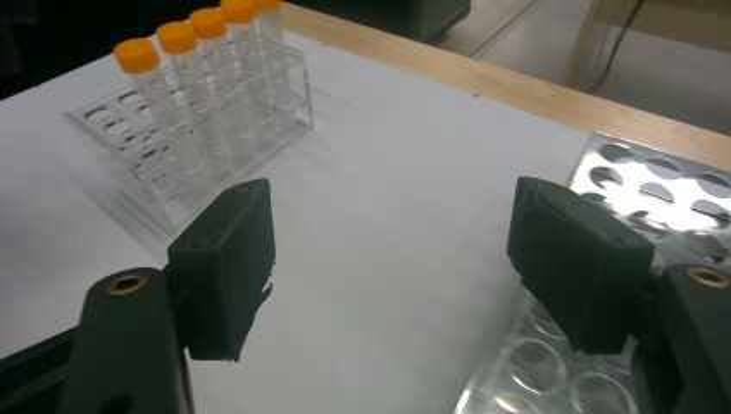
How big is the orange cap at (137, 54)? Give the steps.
Real span ~ 2.0 cm
Endpoints: (119, 64), (153, 47)
Span in pixels = sqrt((153 - 119)**2 + (64 - 47)**2) = 38 px
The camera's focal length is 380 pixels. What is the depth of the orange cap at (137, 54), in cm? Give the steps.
Depth = focal length * real span / span in pixels = 380 * 2.0 / 38 = 20.0 cm
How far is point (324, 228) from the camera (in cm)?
27.2
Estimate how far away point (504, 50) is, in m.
1.85
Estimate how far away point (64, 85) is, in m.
0.41
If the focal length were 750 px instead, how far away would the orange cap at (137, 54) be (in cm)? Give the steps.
Depth = focal length * real span / span in pixels = 750 * 2.0 / 38 = 39.5 cm
